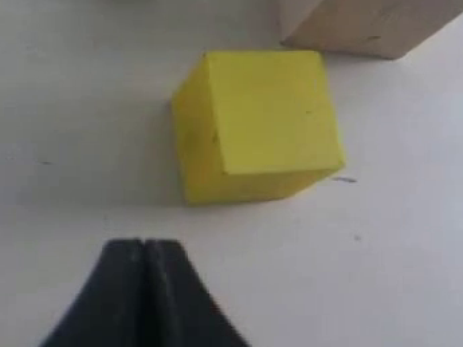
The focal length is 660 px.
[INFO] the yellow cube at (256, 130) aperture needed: 3.2 inches
